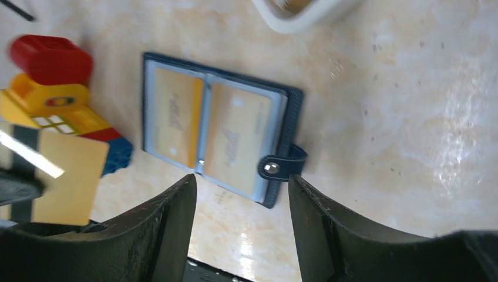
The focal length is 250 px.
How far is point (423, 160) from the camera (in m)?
0.16
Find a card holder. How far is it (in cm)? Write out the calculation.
Pixel: (220, 114)
Edge pixels: (206, 179), (233, 73)
Span in pixels = √((233 − 206)² + (179 − 73)²) = 109 px
Real span ≈ 9.9 cm
Depth = focal length × real span ÷ span in pixels = 250 × 9.9 ÷ 109 = 22.7 cm
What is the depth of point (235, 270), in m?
0.27
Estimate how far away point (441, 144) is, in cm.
15.7
